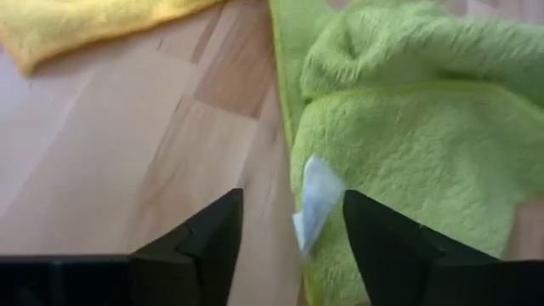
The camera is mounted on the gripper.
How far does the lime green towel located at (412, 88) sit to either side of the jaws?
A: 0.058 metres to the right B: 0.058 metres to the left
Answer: A
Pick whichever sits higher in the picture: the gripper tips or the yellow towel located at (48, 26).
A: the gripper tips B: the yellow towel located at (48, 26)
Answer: B
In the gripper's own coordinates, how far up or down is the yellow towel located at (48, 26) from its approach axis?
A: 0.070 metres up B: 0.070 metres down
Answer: A
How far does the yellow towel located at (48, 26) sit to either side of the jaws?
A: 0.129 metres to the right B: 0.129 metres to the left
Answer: B
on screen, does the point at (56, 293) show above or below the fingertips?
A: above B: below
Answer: B
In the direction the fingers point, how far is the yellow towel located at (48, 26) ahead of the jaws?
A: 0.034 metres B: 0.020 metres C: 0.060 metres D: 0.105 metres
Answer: C
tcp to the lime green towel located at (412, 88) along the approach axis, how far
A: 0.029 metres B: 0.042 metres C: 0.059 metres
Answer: B
